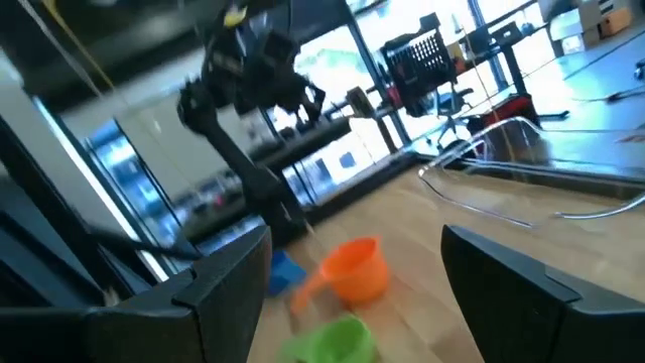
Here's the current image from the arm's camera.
(1) Rotating the picture 90 degrees counterclockwise, which would sit farther right, the orange cup at (357, 281) or the green cup at (339, 343)?
Solution: The green cup.
(2) If you crop this photo from the top edge downward, is the orange cup at (357, 281) the last of the two to be cut away, compared with the green cup at (339, 343)?
Solution: No.
